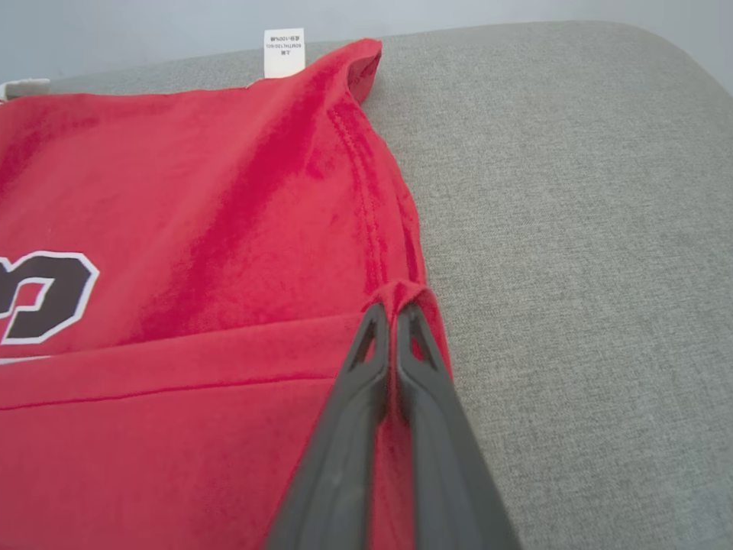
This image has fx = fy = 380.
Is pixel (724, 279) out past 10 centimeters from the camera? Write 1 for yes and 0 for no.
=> 1
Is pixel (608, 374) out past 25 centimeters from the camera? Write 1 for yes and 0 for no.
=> 0
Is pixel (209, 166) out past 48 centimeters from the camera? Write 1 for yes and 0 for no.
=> 0
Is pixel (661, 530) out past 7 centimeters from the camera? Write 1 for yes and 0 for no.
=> 1
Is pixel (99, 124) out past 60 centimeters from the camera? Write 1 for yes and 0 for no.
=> 0
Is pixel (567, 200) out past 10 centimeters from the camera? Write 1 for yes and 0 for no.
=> 1
